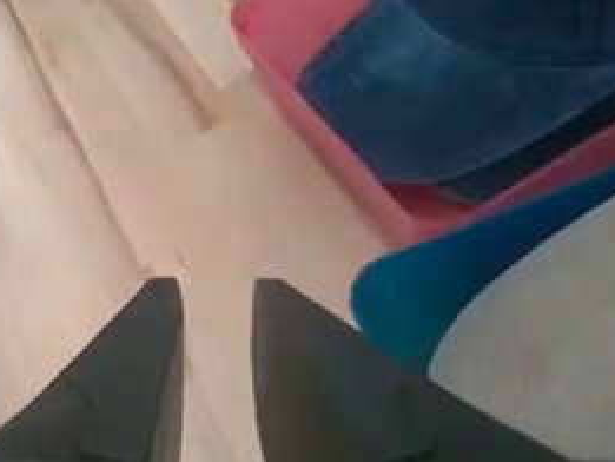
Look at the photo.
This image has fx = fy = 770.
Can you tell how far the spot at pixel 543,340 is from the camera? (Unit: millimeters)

283 mm

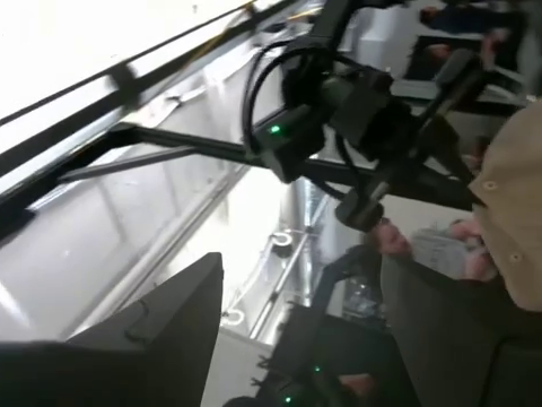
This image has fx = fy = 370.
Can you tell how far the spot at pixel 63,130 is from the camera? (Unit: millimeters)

1341 mm

